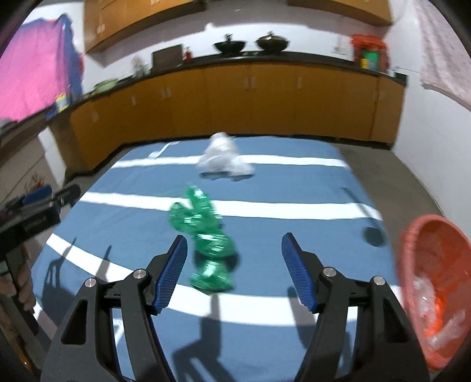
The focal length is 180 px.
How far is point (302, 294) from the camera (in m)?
0.07
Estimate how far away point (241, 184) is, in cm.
28.7
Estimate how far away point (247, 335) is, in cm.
11.8
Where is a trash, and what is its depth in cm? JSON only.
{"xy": [221, 158], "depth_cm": 28.7}
